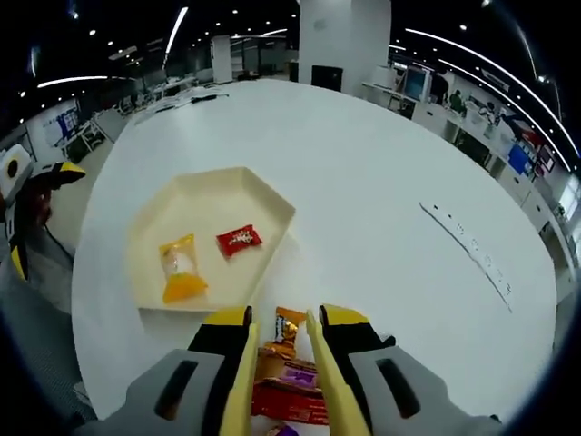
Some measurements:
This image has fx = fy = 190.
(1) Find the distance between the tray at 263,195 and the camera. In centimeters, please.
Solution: 24 centimeters
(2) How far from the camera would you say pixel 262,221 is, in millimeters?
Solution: 231 millimeters
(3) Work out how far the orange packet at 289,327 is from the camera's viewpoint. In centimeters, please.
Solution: 15 centimeters
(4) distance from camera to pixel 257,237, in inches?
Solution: 8 inches
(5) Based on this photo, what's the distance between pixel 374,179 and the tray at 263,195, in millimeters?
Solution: 201 millimeters
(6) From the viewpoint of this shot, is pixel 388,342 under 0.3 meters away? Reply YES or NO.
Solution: YES
